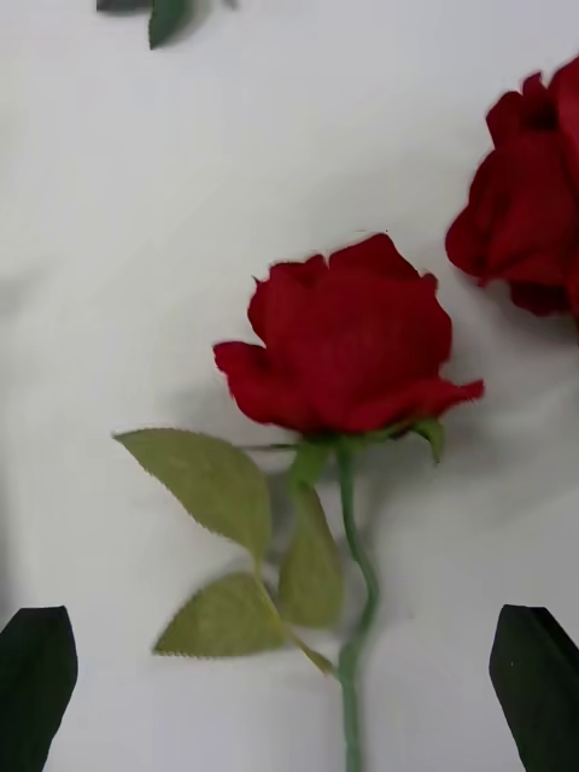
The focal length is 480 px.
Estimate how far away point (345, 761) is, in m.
0.170
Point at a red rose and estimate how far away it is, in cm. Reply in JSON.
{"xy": [364, 335], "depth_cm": 14.6}
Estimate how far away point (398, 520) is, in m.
0.187
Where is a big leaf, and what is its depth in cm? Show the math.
Position in the image: (220, 486)
Opposite edges: (182, 503), (236, 449)
Size in the image = √((236 − 182)² + (503 − 449)²) = 76 px
True size ≈ 3.0 cm
Distance from the camera = focal length × true size / size in the image = 480 × 3.0 / 76 = 18.9 cm
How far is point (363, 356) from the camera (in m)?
0.146
